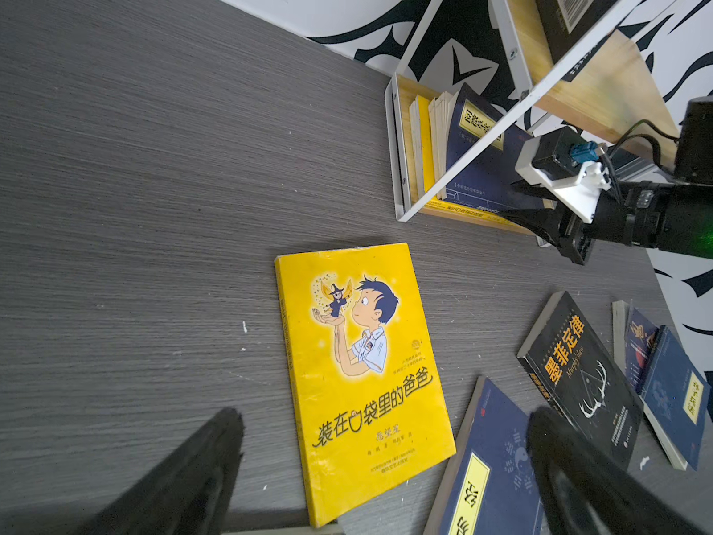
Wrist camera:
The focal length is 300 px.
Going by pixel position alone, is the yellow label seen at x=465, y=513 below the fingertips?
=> yes
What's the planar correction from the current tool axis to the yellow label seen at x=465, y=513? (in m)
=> right 0.083 m, then down 0.256 m
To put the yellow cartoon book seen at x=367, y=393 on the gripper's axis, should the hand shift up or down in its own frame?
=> down
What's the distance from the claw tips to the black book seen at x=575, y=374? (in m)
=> around 0.443 m
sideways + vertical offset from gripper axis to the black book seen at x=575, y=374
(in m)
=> right 0.277 m, then down 0.244 m
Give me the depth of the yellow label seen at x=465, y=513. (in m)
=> around 0.294 m
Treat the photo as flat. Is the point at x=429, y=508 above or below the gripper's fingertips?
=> below
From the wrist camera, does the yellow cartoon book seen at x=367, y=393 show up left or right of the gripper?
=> left
